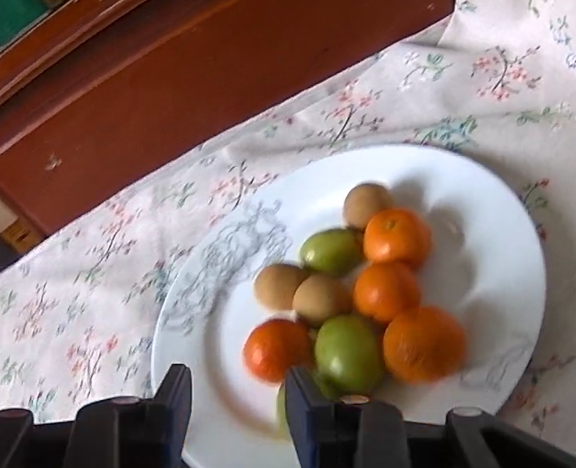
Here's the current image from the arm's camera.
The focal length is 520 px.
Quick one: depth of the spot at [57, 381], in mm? 323mm
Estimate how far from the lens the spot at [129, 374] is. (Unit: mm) 290mm
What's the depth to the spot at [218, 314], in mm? 287mm
